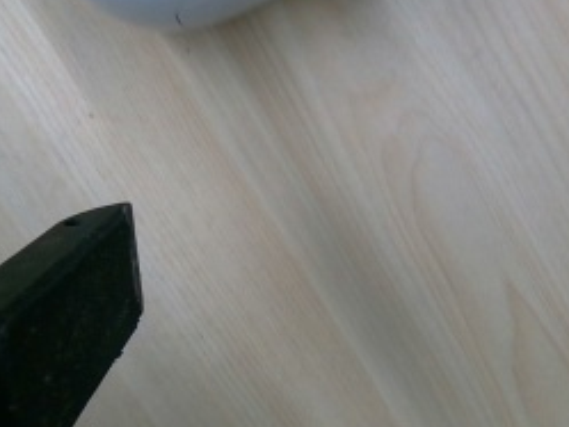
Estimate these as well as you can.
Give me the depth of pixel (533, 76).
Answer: 19.1cm
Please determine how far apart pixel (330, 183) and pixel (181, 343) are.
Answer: 8.5cm
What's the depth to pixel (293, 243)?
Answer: 19.6cm
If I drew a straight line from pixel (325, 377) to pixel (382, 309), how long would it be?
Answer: 3.6cm
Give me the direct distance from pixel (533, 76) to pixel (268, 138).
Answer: 11.0cm
